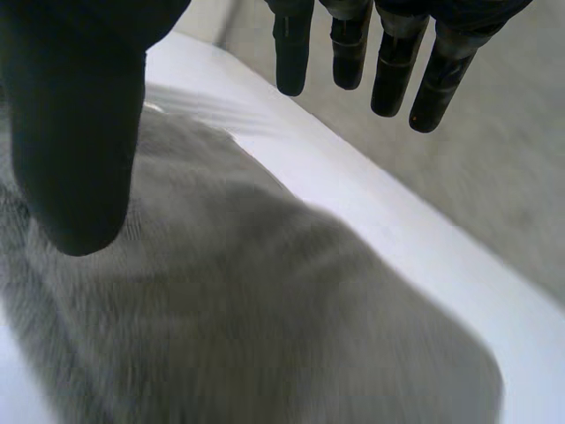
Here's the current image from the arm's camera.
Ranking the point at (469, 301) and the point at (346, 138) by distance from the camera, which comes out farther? My answer is the point at (346, 138).
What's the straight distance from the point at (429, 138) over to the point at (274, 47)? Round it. Around 42 cm, point to point.
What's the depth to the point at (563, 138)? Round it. Roughly 49 cm from the viewpoint.
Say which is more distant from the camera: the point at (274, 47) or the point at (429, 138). The point at (274, 47) is further.
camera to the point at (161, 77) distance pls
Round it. The depth is 55 cm.
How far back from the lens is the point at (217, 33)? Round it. Around 87 cm.
